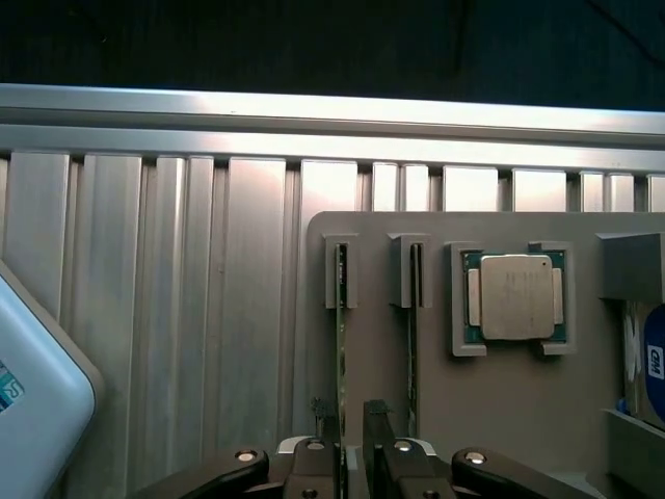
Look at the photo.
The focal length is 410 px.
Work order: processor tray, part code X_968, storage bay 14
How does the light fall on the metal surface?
It leaves bright, glary reflections on parts of the metal, while the background behind it is very dark.
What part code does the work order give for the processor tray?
The part code is X_968.
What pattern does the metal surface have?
It has long parallel ridges and grooves running away from the camera.
Out of point (198, 56) and point (532, 383), which one is the farther away?
Point (198, 56)
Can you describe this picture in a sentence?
A black gripper reaches toward a grey holder on a ribbed metal surface, with a processor and thin upright circuit boards in its slots and a drive partly in view at the right edge.
